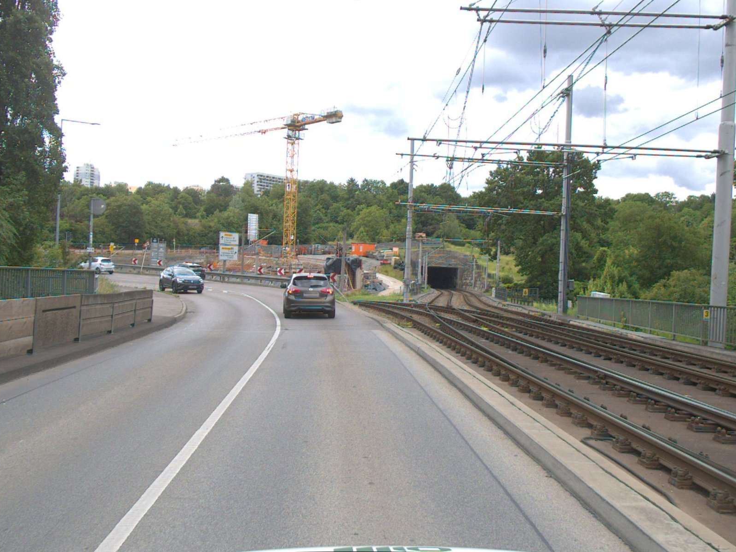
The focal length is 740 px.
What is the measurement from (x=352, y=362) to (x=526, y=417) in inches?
230

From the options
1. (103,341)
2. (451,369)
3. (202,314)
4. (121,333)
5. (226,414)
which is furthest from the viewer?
(202,314)

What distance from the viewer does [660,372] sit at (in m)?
13.6

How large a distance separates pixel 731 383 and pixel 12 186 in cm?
2218

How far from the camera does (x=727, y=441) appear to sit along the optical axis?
304 inches

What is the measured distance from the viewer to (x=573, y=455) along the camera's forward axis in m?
6.04

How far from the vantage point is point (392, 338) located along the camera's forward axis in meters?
18.3

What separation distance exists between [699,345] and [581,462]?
14209 mm

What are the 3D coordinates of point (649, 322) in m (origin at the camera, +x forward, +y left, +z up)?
(23.72, -8.91, -1.42)

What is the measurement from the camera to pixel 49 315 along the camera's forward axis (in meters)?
12.0

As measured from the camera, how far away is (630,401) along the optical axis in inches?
401

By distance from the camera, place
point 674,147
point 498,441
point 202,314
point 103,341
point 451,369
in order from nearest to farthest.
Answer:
point 498,441
point 451,369
point 103,341
point 674,147
point 202,314

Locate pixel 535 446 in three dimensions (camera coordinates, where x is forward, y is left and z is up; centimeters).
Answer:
(656, -147, -143)

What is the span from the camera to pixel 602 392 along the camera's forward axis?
1097cm

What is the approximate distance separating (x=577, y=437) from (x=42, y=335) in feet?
27.5

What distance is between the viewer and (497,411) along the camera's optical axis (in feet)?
26.7

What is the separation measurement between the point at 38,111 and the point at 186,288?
20072mm

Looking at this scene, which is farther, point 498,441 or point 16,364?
point 16,364

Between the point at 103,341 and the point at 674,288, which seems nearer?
the point at 103,341

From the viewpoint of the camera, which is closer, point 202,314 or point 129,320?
point 129,320

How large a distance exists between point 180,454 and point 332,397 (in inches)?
126

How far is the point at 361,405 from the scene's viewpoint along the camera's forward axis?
877 centimetres

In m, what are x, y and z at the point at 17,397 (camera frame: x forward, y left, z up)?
(8.63, 4.10, -1.36)
